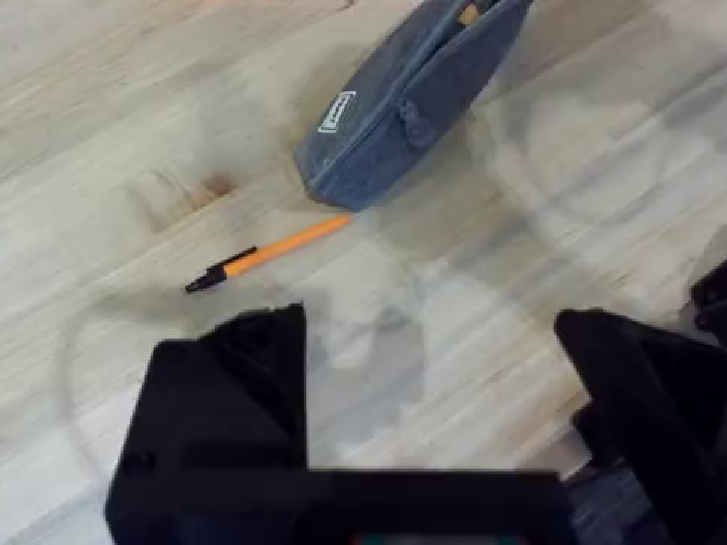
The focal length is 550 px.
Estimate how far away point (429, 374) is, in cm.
46.4
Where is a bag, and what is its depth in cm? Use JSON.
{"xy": [411, 97], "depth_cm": 38.6}
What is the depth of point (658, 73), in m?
0.531
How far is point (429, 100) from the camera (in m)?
0.396
